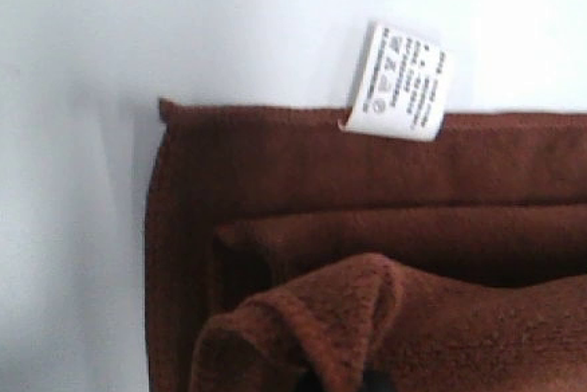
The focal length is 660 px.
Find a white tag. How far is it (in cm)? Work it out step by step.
Pixel: (398, 83)
Edges: (387, 135), (417, 36)
Apparent size = √((417 - 387)² + (135 - 36)²) = 103 px
Actual size ≈ 3.3 cm
Depth = focal length × actual size / apparent size = 660 × 3.3 / 103 = 21.1 cm
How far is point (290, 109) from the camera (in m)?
0.19
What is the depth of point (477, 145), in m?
0.22
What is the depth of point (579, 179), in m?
0.23
